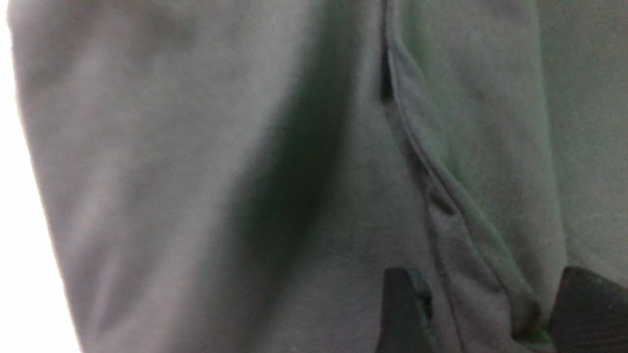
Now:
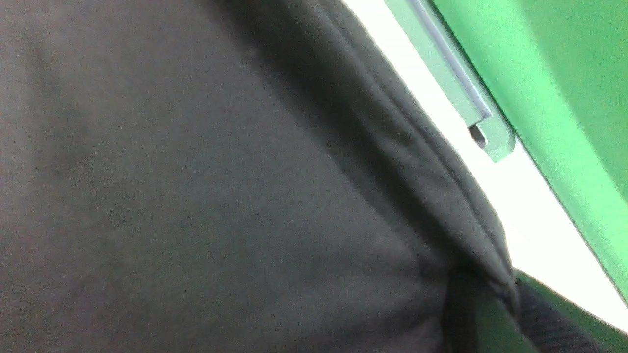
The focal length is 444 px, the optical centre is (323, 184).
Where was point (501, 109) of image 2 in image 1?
out of view
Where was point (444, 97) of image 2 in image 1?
out of view
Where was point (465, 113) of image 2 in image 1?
out of view
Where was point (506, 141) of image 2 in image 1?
out of view
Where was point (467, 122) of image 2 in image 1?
out of view
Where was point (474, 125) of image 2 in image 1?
out of view
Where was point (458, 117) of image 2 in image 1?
out of view
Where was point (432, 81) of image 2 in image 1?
out of view
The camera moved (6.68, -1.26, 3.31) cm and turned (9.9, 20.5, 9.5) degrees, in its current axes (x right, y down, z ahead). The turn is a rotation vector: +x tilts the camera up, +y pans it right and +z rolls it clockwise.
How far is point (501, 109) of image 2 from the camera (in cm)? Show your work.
In image 1: out of view, so can't triangulate
Depth by eye ≈ 21.4 cm
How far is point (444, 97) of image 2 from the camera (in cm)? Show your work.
In image 1: out of view, so can't triangulate
Depth by eye ≈ 20.4 cm
